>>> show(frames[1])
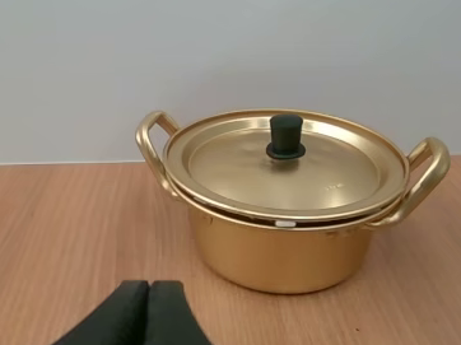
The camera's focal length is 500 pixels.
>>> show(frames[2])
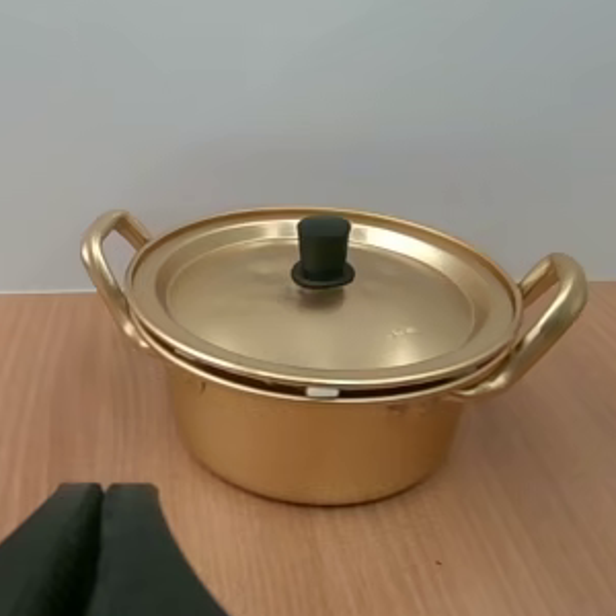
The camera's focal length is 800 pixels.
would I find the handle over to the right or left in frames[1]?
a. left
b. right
a
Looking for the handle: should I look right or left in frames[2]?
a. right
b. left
b
